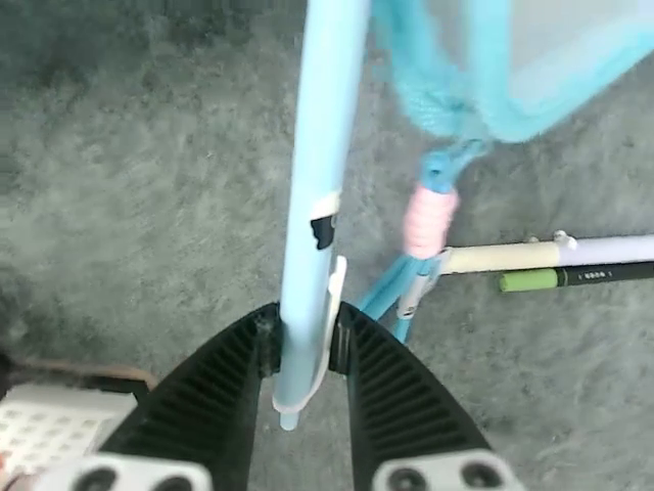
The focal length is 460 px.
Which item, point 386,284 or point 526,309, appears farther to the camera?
point 526,309

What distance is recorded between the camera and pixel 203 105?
19.0cm

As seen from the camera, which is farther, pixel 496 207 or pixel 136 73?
pixel 496 207

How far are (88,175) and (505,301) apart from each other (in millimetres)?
202

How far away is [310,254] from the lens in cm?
11.0

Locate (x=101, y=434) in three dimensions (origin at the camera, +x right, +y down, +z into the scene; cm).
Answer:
(-10.9, 8.7, 21.3)

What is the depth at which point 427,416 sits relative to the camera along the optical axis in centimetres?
9.0

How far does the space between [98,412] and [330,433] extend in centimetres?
11.3

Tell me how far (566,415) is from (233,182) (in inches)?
8.76

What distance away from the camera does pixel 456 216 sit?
0.714ft

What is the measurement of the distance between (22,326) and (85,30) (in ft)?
0.433

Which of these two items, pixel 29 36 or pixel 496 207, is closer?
pixel 29 36

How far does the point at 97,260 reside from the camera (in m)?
0.204

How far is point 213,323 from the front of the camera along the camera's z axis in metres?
0.221

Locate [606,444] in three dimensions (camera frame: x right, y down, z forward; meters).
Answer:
(0.158, 0.117, 0.271)

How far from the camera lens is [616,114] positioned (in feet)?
0.693

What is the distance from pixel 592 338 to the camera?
0.815 ft
